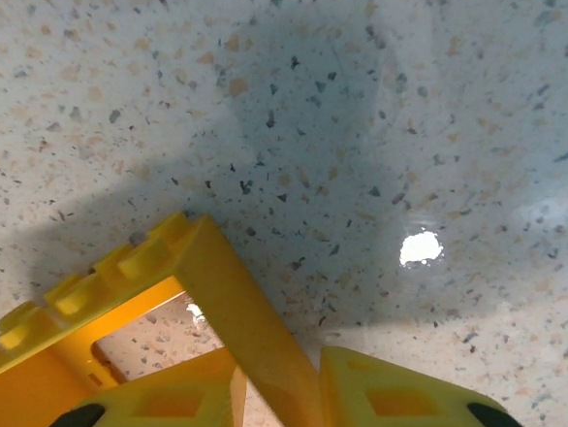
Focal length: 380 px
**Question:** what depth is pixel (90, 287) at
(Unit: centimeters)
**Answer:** 7.5 centimeters

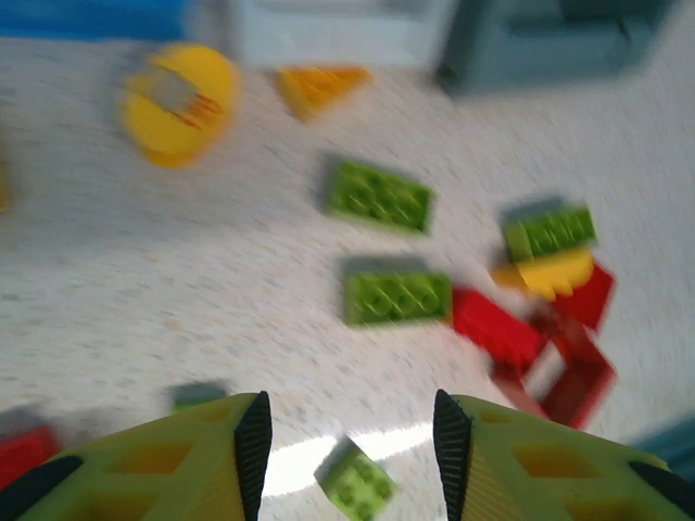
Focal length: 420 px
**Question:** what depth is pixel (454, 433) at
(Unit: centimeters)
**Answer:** 7.9 centimeters

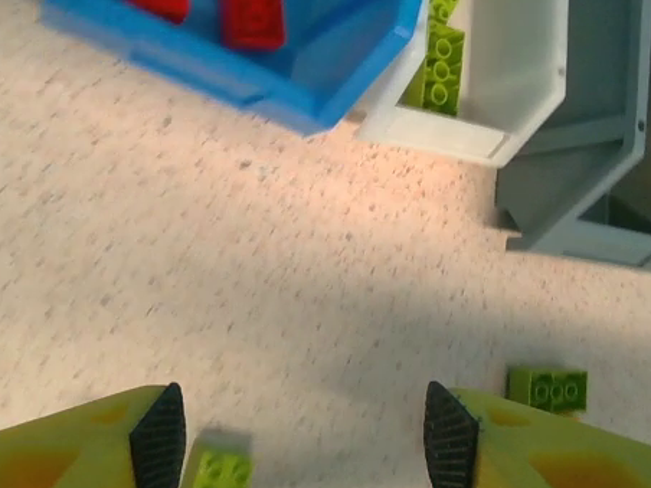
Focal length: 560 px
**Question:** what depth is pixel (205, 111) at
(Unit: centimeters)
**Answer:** 32.2 centimeters

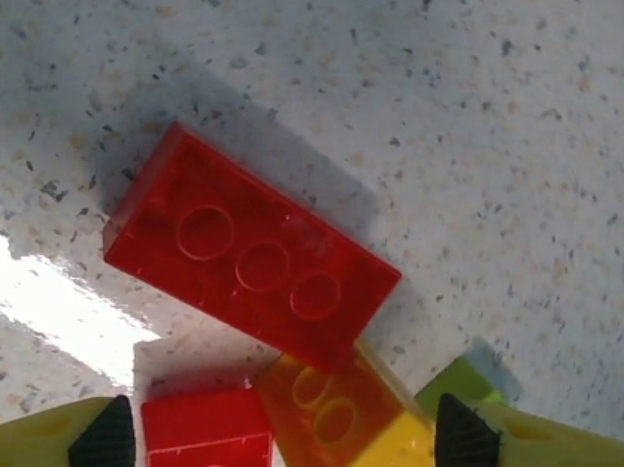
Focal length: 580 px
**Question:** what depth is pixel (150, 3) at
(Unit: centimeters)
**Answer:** 12.4 centimeters

